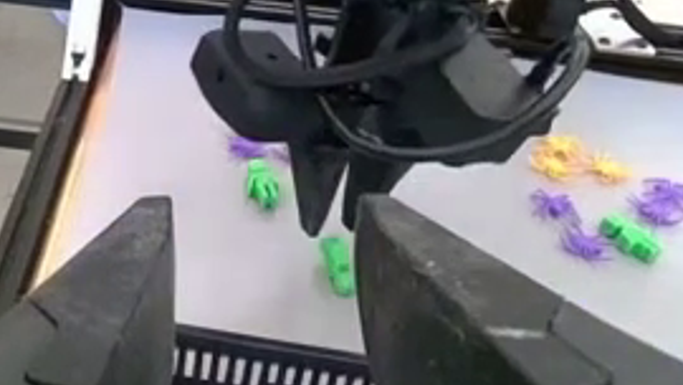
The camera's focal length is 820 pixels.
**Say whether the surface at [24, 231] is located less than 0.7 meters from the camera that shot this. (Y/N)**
Y

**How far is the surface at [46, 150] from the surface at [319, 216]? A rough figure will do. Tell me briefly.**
From the surface at [46, 150] to the surface at [319, 216] it is 0.18 meters.

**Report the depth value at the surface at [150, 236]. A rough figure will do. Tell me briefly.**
The estimated depth of the surface at [150, 236] from the camera is 0.09 meters.

